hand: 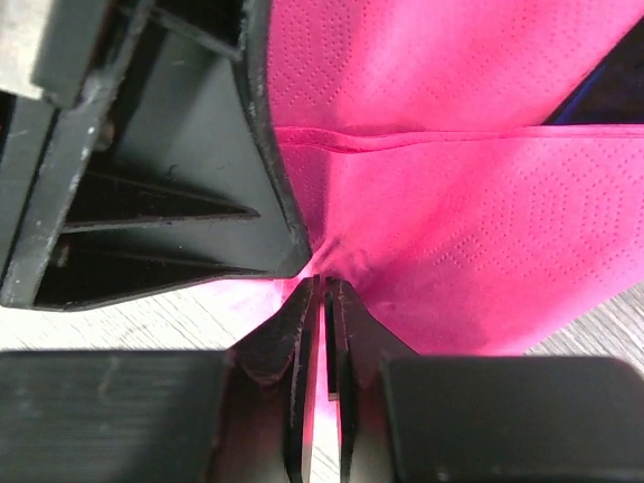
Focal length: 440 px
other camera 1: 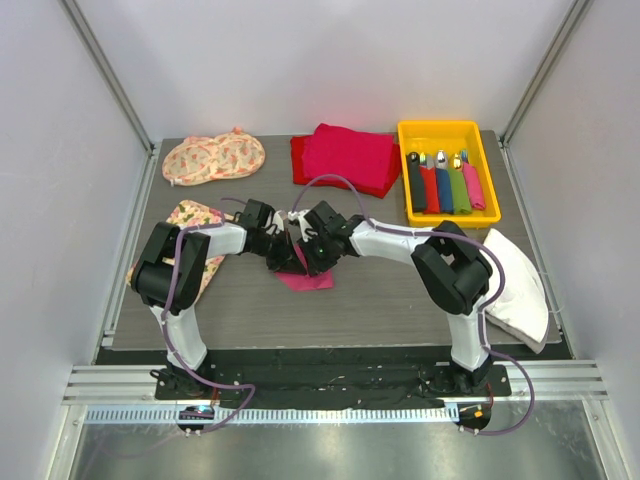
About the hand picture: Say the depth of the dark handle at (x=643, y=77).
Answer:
about 103 millimeters
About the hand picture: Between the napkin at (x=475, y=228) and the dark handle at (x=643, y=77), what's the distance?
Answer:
about 53 millimeters
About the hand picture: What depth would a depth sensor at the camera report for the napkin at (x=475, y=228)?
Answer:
about 118 millimeters
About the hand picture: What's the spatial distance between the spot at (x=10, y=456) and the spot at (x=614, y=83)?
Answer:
about 131 millimeters
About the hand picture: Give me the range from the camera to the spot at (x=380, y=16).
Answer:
about 116 millimeters
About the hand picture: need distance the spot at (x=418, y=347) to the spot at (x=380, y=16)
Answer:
about 96 millimeters
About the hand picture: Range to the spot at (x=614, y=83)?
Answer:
about 105 millimeters
